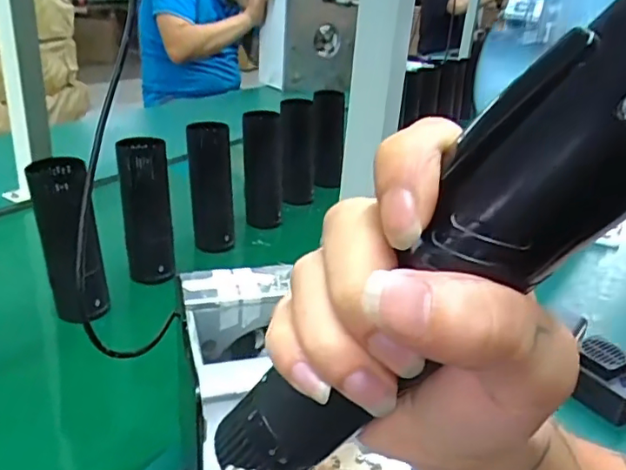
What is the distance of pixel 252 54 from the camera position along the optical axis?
2.12 metres

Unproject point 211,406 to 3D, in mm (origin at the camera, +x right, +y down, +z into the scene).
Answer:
(-53, 89, 298)

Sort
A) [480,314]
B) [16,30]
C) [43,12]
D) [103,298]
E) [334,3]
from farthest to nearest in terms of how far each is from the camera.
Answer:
[43,12], [334,3], [16,30], [103,298], [480,314]

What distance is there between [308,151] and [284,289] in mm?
608

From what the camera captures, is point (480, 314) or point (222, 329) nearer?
point (480, 314)

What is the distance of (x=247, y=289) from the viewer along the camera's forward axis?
381mm

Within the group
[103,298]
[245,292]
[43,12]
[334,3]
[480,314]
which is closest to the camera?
[480,314]

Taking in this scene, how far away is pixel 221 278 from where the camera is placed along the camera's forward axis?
39.2 cm

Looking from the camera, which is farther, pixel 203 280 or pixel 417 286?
pixel 203 280

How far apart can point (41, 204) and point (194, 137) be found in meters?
0.22

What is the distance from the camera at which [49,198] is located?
563 mm

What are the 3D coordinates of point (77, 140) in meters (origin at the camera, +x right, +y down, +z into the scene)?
(-0.558, -0.224, 1.362)

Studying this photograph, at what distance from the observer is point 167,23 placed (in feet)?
6.27

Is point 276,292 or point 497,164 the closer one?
point 497,164

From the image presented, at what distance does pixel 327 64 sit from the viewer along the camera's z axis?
205.0 centimetres

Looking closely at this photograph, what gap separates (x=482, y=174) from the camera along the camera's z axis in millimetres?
140

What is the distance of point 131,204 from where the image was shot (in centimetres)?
66.1

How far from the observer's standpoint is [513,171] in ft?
0.45

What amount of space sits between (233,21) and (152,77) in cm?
37.1

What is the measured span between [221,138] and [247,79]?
5.290ft

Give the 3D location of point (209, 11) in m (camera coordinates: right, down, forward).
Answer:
(-0.354, -0.760, 1.954)

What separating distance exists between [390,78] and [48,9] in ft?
6.09

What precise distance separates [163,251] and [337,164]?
44.6 cm
